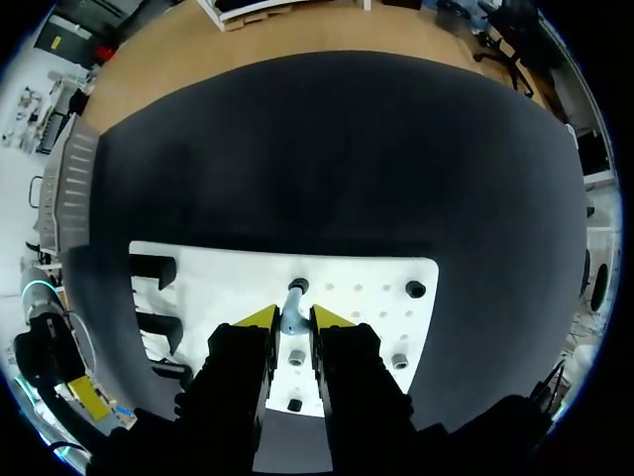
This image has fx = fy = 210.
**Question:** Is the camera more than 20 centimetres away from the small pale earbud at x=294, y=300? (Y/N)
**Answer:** N.

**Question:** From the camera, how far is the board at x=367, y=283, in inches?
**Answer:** Around 5.4 inches.

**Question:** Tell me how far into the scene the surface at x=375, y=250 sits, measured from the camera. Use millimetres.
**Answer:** Around 140 millimetres.

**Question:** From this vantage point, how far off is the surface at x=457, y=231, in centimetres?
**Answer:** Around 12.8 centimetres.

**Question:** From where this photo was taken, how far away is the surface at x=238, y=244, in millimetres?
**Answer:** Around 159 millimetres.

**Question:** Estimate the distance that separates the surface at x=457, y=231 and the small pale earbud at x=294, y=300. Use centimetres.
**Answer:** Around 12.8 centimetres.

